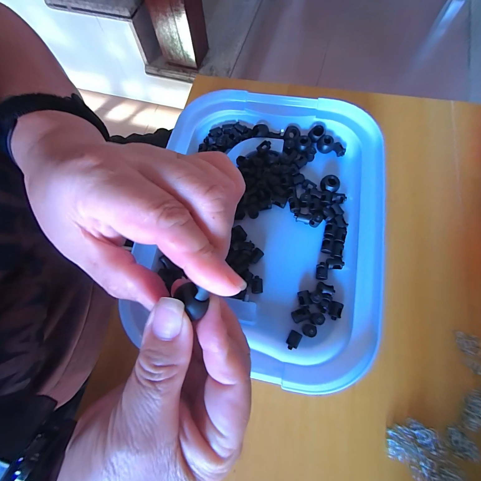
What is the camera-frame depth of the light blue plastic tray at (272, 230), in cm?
22.9
